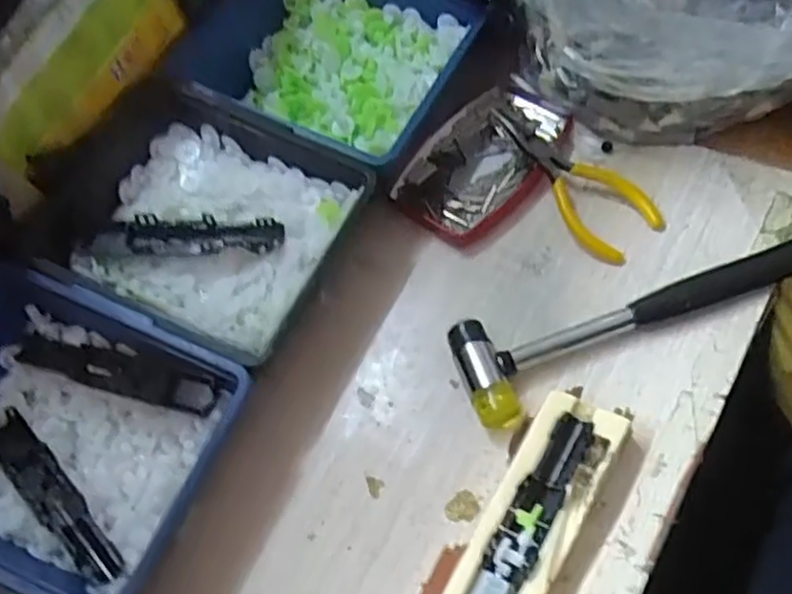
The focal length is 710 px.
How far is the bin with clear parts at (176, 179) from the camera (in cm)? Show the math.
Endpoints: (36, 157), (310, 295)
True span ≈ 18.7 cm
Span in the image = √((310 - 36)² + (295 - 157)²) = 307 px
Depth = focal length · true span / span in the image = 710 · 18.7 / 307 = 43.2 cm
